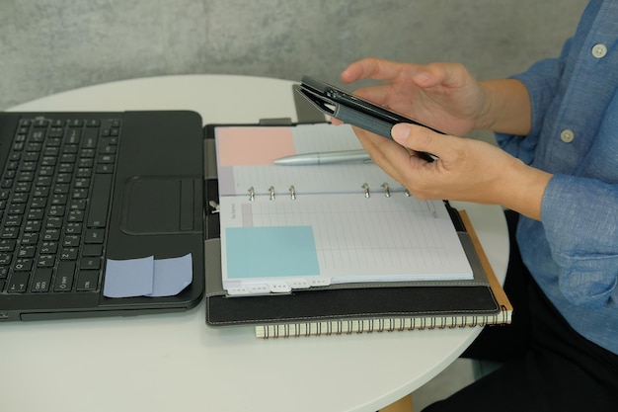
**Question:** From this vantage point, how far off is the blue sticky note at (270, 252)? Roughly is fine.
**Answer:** 903 mm

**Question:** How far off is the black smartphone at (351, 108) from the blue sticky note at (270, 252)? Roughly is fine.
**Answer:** 139 mm

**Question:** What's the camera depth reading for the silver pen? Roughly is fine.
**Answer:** 1016 mm

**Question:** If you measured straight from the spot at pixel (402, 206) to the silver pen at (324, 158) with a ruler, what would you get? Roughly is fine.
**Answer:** 92 mm

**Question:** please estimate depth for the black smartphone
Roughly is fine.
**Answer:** 877 mm

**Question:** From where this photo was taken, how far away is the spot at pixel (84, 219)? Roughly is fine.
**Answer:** 940 mm

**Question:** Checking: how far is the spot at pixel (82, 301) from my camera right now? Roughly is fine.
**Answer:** 867 mm

